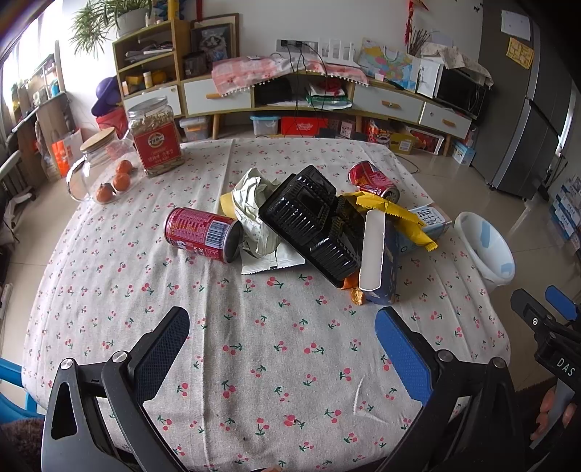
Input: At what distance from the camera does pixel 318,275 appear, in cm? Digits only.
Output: 25.5
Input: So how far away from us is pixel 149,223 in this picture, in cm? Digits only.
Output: 29.7
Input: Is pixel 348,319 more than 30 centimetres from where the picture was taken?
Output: No
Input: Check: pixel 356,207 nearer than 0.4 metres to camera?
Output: Yes
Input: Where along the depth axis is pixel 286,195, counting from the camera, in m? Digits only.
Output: 0.193
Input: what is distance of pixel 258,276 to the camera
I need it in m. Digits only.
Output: 0.253
